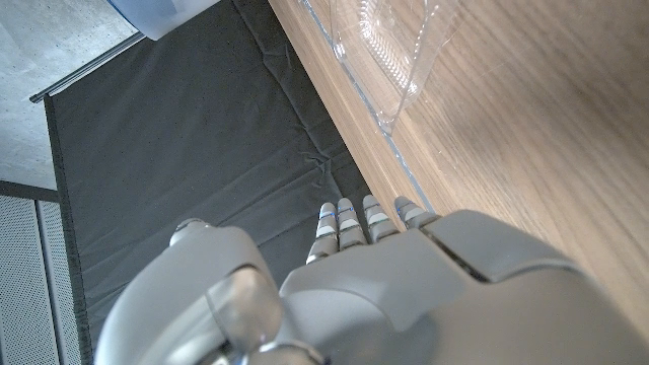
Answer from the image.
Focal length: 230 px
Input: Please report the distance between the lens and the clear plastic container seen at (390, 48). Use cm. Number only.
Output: 23.5
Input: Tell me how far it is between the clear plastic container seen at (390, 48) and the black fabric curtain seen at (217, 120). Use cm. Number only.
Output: 61.7
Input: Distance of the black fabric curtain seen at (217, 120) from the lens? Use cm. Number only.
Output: 70.6
